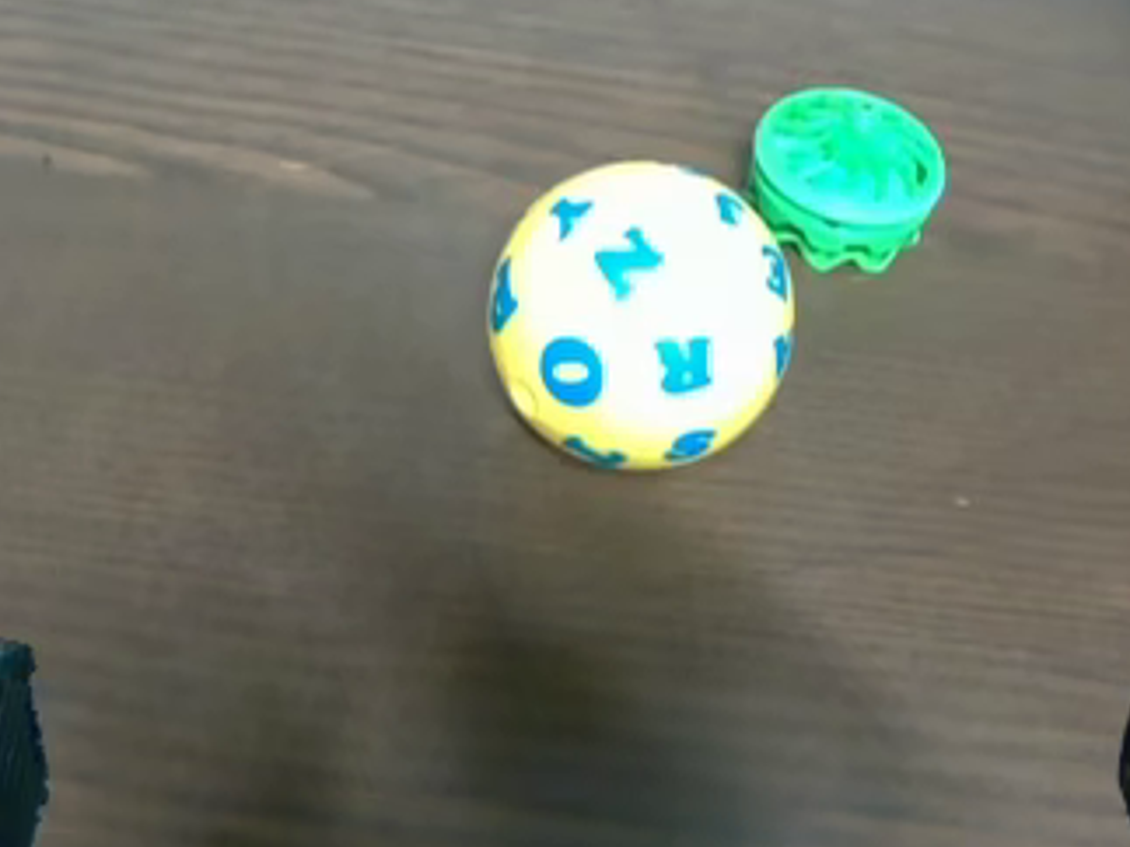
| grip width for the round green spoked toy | 5.1 centimetres |
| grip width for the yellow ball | 6.2 centimetres |
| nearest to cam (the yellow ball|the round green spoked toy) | the yellow ball |
